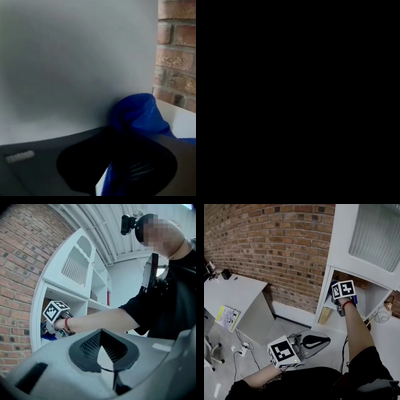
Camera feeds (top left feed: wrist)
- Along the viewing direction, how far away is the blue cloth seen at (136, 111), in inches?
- 4in from the camera.
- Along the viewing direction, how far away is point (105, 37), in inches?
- 3in from the camera.
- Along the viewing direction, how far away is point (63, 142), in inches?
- 3in from the camera.
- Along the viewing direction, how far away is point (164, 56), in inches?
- 7in from the camera.
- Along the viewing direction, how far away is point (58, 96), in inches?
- 3in from the camera.
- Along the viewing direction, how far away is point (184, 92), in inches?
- 7in from the camera.
